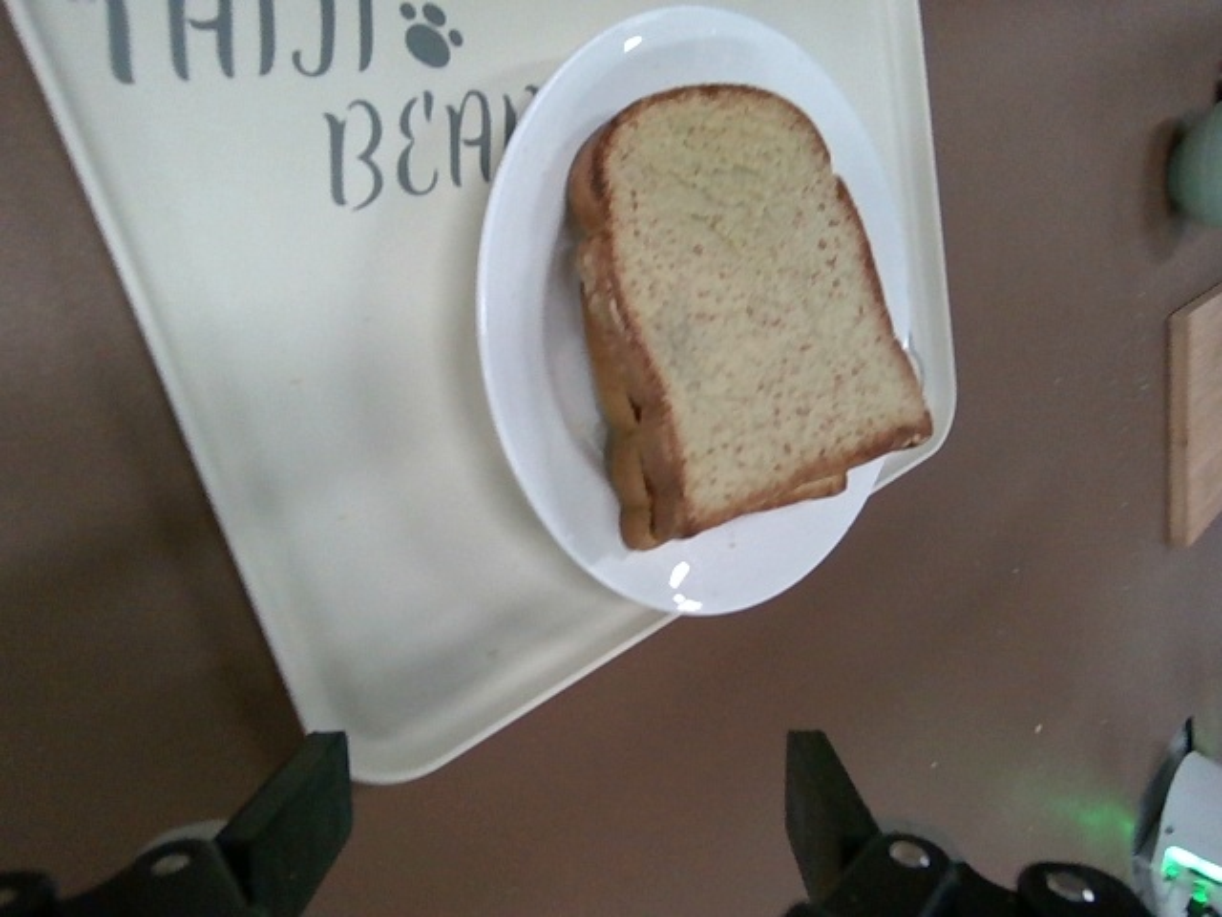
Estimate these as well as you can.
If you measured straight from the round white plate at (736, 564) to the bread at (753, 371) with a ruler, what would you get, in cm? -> 9.1 cm.
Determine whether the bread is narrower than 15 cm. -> Yes.
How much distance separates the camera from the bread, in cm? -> 24.3 cm.
